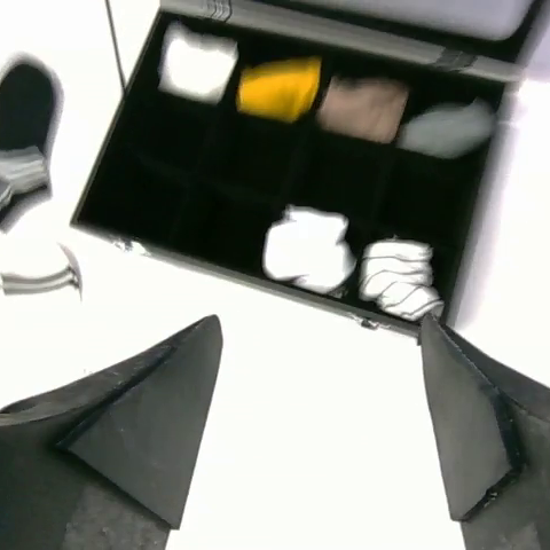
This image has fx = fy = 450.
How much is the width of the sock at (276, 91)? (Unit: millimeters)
Roughly 80 mm
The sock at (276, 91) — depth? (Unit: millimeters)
Roughly 454 mm
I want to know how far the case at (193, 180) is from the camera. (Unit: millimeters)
Roughly 441 mm
